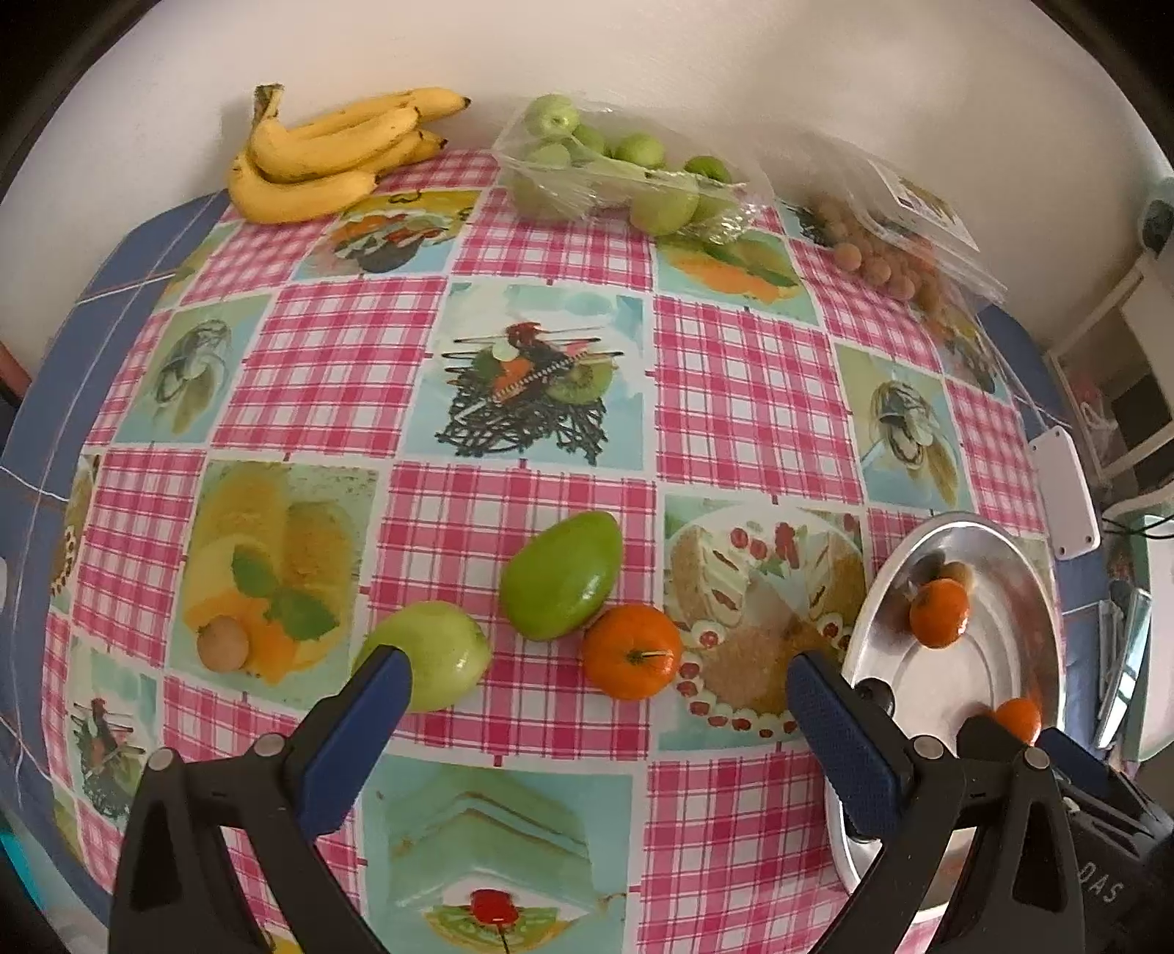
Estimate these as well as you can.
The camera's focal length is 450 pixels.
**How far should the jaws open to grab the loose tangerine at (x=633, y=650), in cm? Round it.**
Maybe 4 cm.

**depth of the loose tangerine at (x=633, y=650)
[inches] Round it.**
The loose tangerine at (x=633, y=650) sits about 6 in away.

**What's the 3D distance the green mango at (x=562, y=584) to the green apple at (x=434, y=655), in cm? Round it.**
Looks like 5 cm.

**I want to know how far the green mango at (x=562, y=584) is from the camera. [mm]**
Around 155 mm.

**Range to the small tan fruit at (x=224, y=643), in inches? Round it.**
Estimated at 5 in.

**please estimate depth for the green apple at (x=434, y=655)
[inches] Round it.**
Looks like 6 in.

